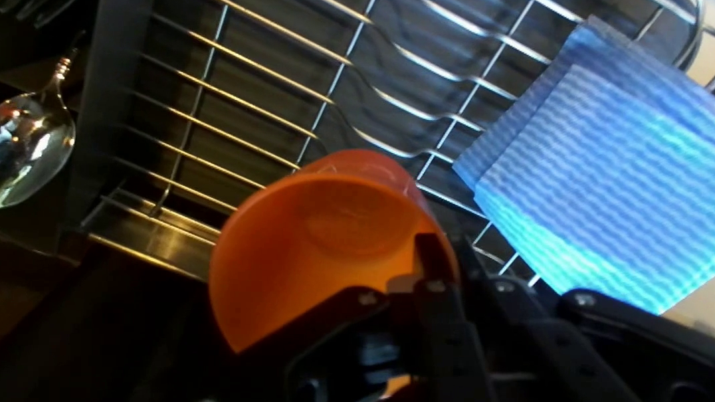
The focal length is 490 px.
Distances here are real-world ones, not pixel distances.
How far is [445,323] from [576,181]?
0.782ft

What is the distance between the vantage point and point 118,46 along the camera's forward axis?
0.327 meters

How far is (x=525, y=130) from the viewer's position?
1.073 ft

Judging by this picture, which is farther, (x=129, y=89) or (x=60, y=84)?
(x=129, y=89)

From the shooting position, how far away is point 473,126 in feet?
1.225

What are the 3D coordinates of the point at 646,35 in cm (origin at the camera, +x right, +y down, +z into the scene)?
(19.8, -11.3, 34.1)

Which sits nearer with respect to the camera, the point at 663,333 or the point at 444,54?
the point at 663,333

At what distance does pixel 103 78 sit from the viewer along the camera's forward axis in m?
0.324

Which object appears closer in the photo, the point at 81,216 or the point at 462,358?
the point at 462,358

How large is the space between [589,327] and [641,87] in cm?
22.7

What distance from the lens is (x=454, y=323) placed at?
10.3 centimetres

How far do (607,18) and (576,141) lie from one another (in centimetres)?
10.0

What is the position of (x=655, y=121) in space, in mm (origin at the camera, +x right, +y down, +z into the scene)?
(169, -45, 282)

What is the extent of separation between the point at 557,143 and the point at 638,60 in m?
0.063

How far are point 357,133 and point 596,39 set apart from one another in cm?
17.7

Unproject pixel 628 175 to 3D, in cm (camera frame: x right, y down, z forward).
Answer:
(16.0, -1.5, 29.1)

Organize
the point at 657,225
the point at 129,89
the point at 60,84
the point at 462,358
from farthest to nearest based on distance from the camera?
the point at 129,89 > the point at 60,84 > the point at 657,225 > the point at 462,358

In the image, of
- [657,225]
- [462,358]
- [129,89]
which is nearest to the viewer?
[462,358]

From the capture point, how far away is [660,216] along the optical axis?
0.283 metres

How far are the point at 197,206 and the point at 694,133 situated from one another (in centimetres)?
36.6

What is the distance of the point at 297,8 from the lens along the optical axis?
1.172 feet

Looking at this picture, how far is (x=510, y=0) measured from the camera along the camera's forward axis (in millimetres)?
343

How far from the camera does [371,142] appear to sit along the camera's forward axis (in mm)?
395
